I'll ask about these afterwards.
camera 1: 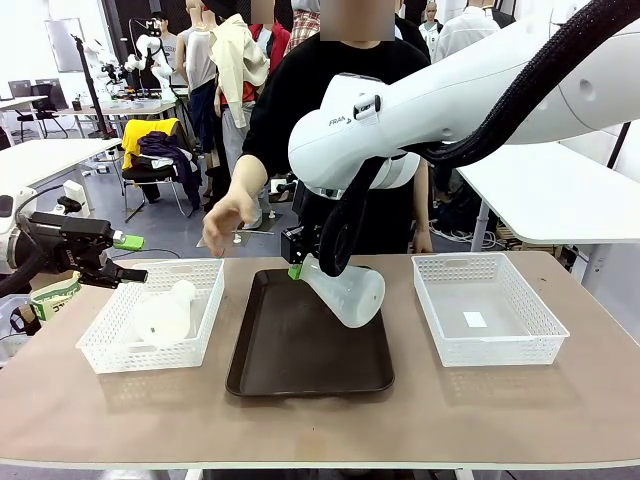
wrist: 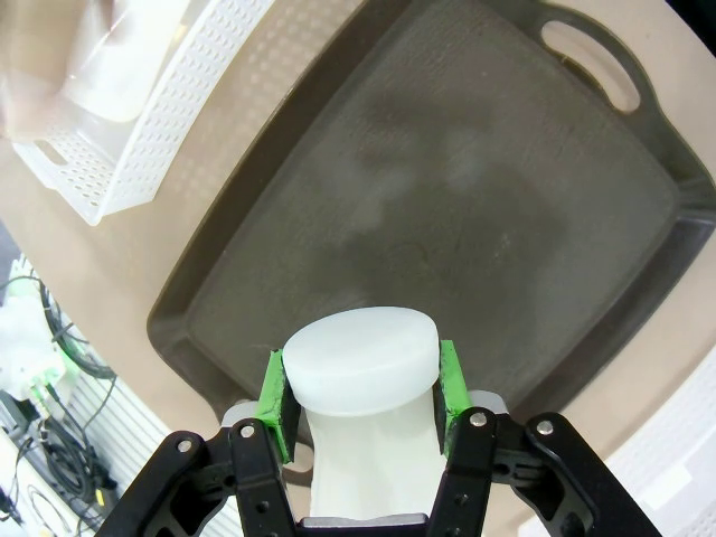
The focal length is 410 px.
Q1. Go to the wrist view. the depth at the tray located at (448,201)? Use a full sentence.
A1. The tray located at (448,201) is at a depth of 265 mm.

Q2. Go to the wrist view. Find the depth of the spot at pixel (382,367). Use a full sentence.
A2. From where the picture was taken, the spot at pixel (382,367) is about 116 mm away.

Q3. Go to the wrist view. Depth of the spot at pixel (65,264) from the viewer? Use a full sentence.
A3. The distance between the camera and the spot at pixel (65,264) comes out to 349 mm.

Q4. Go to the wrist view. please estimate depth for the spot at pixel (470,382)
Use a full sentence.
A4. The spot at pixel (470,382) has a depth from the camera of 291 mm.

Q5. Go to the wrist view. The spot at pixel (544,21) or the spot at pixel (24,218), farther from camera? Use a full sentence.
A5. Comparing the spot at pixel (544,21) with the spot at pixel (24,218), the object at greater depth is the spot at pixel (24,218).

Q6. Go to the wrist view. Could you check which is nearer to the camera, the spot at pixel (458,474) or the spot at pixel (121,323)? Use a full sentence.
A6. For the spot at pixel (458,474) versus the spot at pixel (121,323), closer to the camera is the spot at pixel (458,474).

